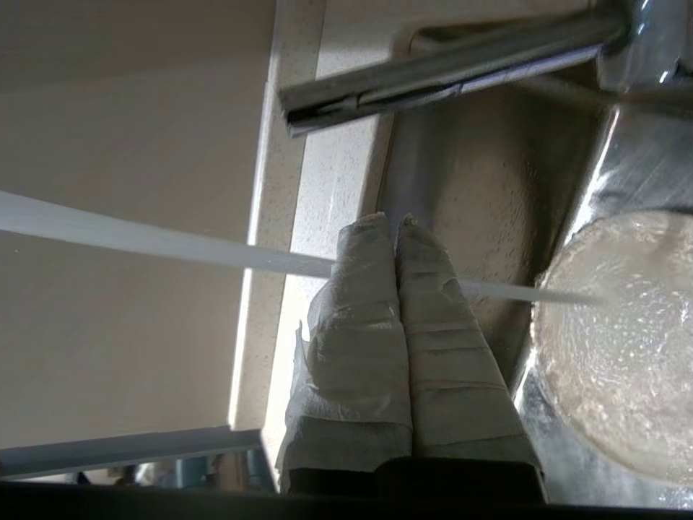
The wet cream plate seen at (668, 347) or point (159, 272), farther from camera? Tell me briefly.
Looks like point (159, 272).

Report the depth value at point (450, 29). Tell me briefly.
Looks like 30.3 cm.

What's the straight distance from the wet cream plate seen at (668, 347) over to point (481, 170)? Tell me briefly.
Straight line: 19.4 cm.

Of point (481, 170) and point (115, 379), which is a longer way from the camera? Tell me briefly.
Point (115, 379) is farther.

is point (264, 59) closer than 20 cm to the camera
No

